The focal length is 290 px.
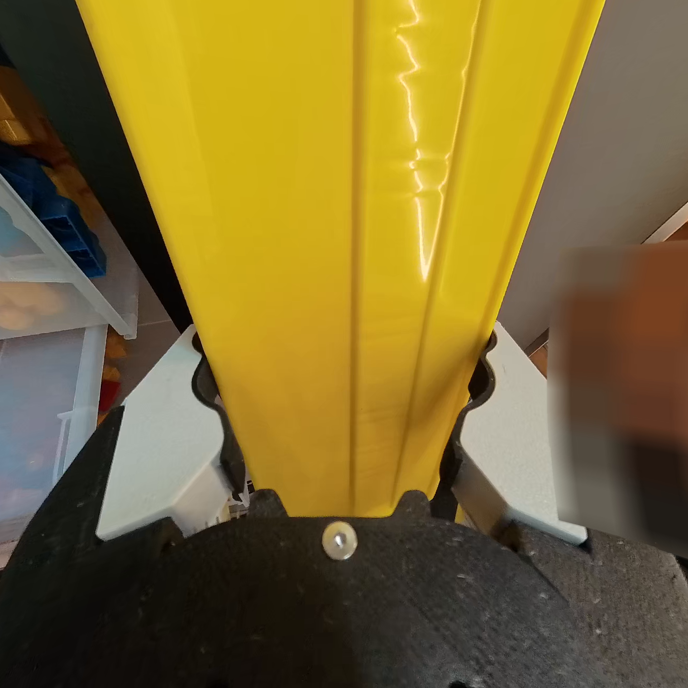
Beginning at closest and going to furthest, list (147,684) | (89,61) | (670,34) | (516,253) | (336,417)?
1. (147,684)
2. (516,253)
3. (336,417)
4. (89,61)
5. (670,34)

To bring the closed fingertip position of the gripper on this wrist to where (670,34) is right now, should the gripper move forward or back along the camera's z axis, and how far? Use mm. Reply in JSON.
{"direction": "forward", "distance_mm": 139}

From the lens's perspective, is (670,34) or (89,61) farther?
(670,34)

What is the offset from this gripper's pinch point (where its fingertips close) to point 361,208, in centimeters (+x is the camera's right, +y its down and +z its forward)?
(0.4, -2.1, -7.6)

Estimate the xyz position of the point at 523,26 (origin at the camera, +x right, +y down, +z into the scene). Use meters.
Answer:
(0.038, -0.067, 0.061)

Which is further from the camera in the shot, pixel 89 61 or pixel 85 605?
pixel 89 61

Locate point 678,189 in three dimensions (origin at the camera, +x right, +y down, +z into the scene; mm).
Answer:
(460, -213, 398)

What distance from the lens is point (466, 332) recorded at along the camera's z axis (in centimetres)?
10.5

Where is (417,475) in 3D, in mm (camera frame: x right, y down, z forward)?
(38, 69, 151)

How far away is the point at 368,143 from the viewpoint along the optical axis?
0.068m

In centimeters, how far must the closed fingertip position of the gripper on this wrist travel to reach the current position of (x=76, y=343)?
31.7

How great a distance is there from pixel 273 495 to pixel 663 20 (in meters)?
0.534

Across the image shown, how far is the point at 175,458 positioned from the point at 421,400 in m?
0.088

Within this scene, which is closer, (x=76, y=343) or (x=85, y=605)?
(x=85, y=605)

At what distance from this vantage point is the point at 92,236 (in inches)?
12.17

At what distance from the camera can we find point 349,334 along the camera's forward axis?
0.097 m

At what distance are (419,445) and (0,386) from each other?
0.402m

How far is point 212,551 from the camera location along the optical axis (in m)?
0.049

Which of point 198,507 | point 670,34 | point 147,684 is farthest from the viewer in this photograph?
point 670,34

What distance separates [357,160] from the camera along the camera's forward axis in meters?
0.070

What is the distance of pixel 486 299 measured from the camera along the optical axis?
9.9 centimetres

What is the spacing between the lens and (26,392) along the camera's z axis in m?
0.279

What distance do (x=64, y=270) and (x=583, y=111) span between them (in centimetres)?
57.6

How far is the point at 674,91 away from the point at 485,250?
0.476m

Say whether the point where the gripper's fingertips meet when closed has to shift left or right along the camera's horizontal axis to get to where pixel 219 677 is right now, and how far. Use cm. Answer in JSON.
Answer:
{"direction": "left", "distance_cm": 1.6}

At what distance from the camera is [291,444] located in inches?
4.83

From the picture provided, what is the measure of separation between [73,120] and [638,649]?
273mm
